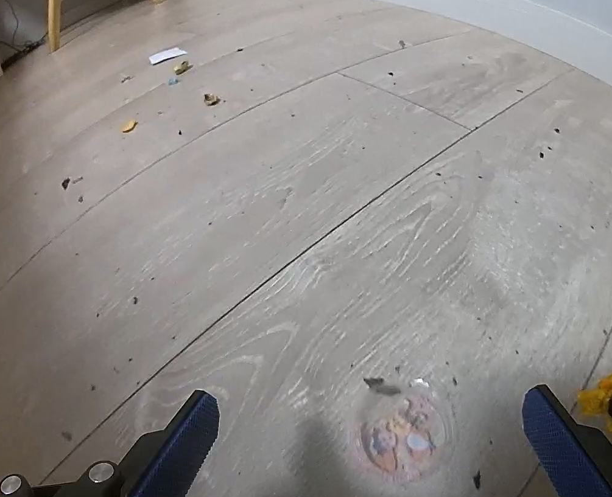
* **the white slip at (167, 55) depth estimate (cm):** 51
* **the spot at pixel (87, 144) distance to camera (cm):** 36
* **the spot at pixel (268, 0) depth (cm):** 70
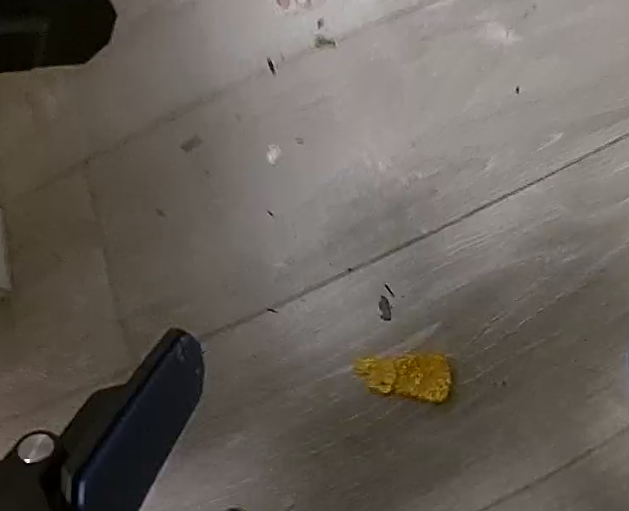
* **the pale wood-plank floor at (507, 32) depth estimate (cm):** 34
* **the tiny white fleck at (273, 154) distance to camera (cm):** 35
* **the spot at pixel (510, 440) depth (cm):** 28
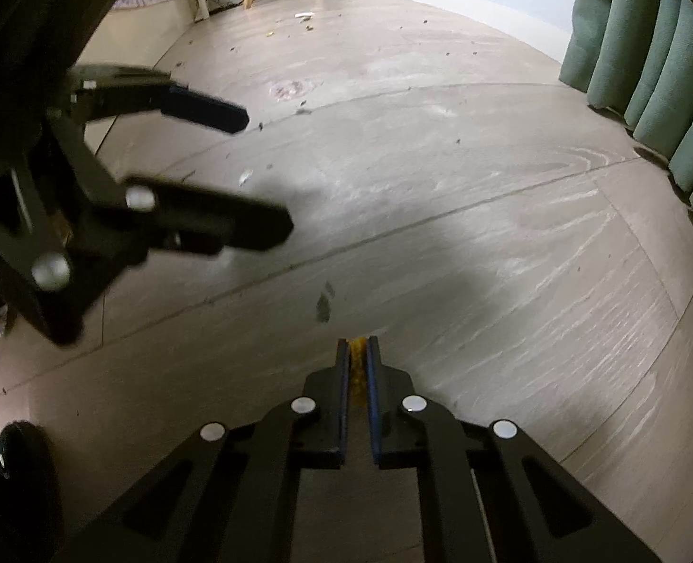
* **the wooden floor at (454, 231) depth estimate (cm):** 16
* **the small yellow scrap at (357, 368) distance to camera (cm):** 12
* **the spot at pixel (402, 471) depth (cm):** 11
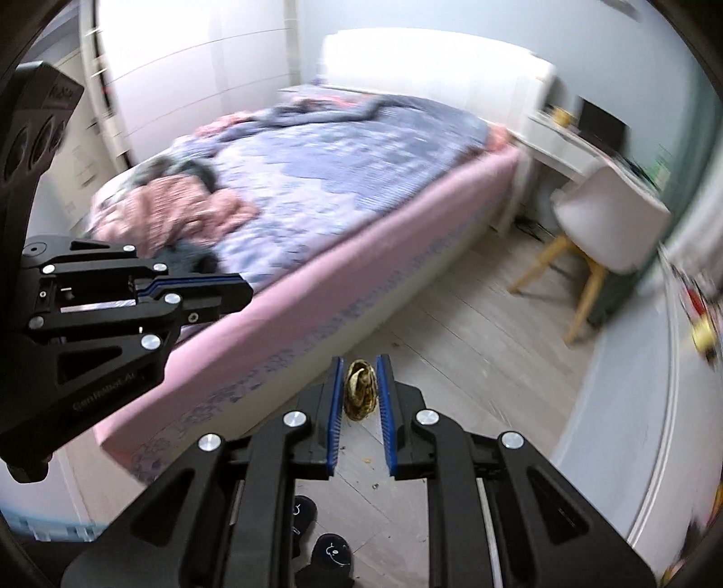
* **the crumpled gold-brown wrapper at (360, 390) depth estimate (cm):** 12
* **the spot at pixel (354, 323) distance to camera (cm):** 87
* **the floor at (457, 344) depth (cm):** 100
